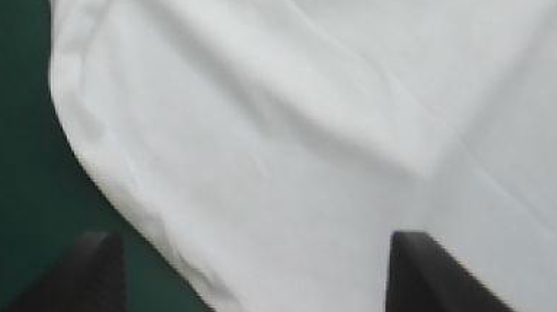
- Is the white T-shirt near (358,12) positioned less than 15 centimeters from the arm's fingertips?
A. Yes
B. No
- B
